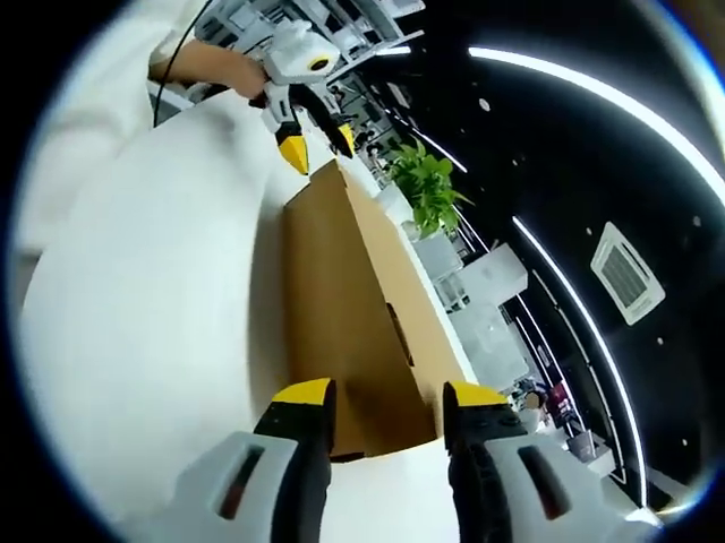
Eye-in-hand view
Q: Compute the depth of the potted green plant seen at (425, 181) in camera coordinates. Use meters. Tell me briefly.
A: The depth of the potted green plant seen at (425, 181) is 0.75 meters.
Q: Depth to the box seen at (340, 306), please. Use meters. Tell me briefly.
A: The box seen at (340, 306) is at a depth of 0.16 meters.
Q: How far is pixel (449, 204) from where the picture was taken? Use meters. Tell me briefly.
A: From the viewpoint of this photo, pixel (449, 204) is 0.80 meters away.
